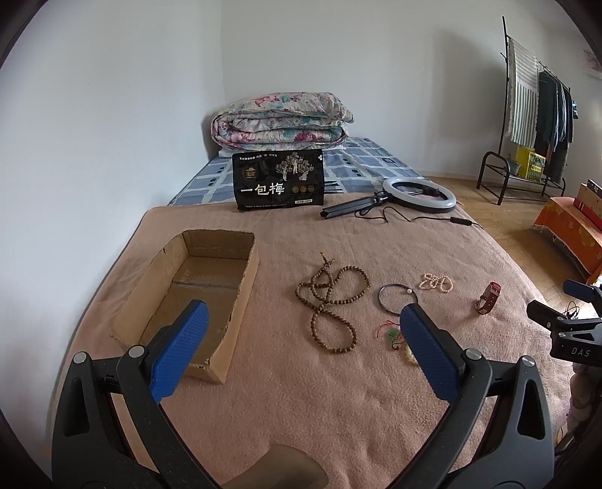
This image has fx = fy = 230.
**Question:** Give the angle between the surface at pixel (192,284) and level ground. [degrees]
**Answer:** 3

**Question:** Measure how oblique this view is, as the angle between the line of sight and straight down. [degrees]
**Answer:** 54

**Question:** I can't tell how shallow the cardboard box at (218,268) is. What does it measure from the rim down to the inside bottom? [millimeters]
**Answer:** 56

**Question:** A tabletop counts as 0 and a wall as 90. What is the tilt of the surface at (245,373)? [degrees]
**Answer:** 0

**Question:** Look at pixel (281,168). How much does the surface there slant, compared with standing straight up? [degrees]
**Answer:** 13

